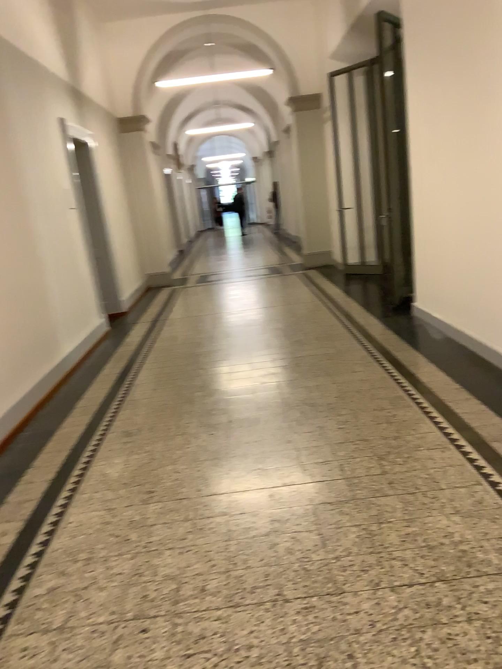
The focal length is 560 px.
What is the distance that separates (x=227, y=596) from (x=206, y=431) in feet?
5.13

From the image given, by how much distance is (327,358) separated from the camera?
15.7 ft

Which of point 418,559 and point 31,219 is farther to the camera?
point 31,219

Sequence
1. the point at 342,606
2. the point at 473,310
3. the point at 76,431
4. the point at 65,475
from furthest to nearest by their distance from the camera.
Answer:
the point at 473,310 → the point at 76,431 → the point at 65,475 → the point at 342,606

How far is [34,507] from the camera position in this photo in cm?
289

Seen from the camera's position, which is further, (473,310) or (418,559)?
(473,310)

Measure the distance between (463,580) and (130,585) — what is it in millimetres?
1264

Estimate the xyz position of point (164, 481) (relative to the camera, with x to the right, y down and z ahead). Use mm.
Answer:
(-470, 798, 3002)

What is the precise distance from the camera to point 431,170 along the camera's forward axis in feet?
15.9

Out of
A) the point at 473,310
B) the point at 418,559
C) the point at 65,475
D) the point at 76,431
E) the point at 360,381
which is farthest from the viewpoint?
the point at 473,310

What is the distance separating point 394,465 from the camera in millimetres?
2869

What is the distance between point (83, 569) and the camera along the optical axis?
234 cm

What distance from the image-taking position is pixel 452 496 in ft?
8.32

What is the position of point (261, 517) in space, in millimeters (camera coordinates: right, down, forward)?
(43, 847, 2555)

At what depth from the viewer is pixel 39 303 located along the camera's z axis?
15.6 ft

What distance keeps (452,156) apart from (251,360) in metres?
2.35

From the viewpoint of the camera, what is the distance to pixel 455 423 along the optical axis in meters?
3.25

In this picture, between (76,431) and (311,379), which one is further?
(311,379)

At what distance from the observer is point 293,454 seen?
313 cm

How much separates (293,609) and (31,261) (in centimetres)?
368

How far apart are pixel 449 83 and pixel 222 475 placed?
3.46 metres

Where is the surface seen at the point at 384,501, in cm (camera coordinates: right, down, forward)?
(61, 78, 256)

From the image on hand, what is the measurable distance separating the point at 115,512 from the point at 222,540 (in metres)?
0.64
